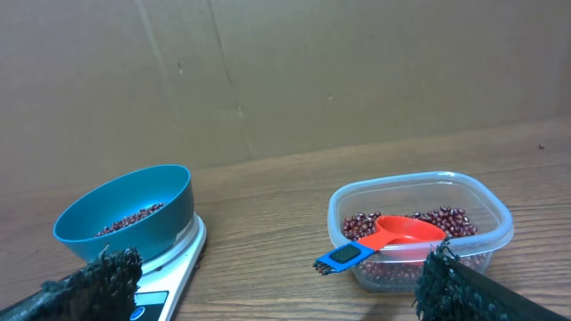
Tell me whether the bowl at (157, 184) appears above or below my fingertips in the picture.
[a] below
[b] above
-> [b]
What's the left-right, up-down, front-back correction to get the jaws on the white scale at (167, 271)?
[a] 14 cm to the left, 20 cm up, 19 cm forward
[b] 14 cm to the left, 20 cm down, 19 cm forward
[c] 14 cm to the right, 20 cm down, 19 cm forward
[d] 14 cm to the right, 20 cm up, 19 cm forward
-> [b]
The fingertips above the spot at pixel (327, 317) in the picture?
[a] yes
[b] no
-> [a]
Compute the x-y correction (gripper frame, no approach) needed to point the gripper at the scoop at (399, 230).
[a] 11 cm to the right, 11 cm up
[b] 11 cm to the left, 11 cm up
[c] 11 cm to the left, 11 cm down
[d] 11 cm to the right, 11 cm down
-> [d]
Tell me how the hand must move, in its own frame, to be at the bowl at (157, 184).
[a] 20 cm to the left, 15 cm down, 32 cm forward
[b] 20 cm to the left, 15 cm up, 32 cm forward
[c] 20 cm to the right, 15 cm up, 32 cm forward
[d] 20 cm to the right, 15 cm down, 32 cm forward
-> [a]
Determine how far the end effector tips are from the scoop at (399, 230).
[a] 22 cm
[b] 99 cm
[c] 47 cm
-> [a]
